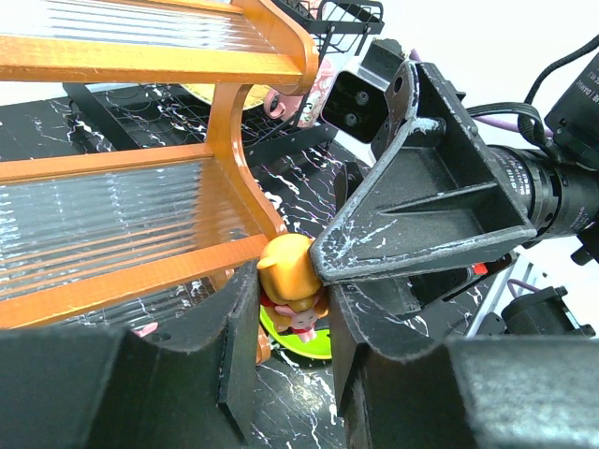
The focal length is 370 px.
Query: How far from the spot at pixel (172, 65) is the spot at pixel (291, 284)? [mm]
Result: Roughly 137mm.
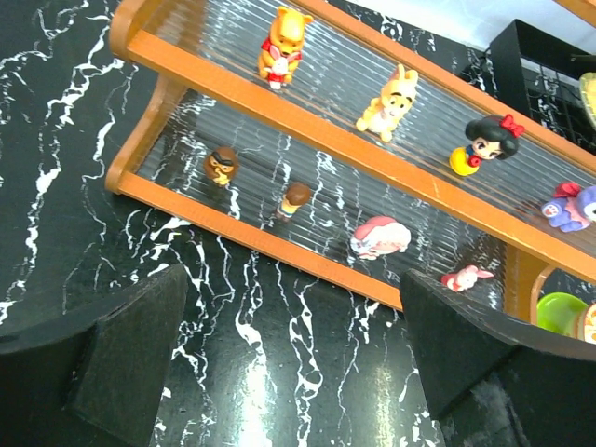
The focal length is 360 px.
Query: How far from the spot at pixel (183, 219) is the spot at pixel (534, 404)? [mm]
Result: Roughly 325mm.
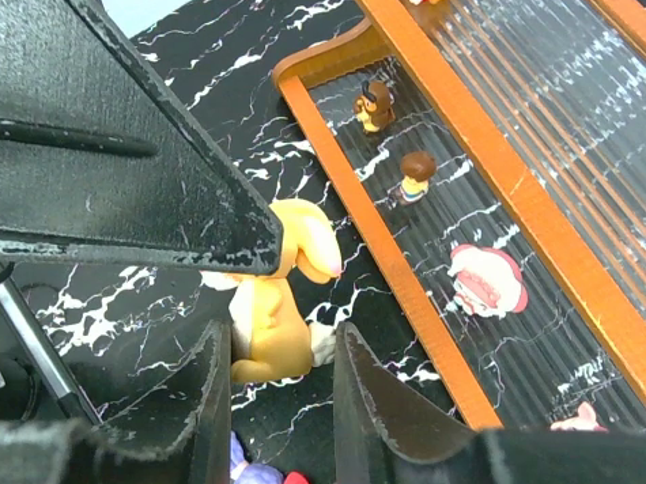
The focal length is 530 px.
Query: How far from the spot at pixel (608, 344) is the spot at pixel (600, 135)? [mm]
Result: Roughly 293mm.
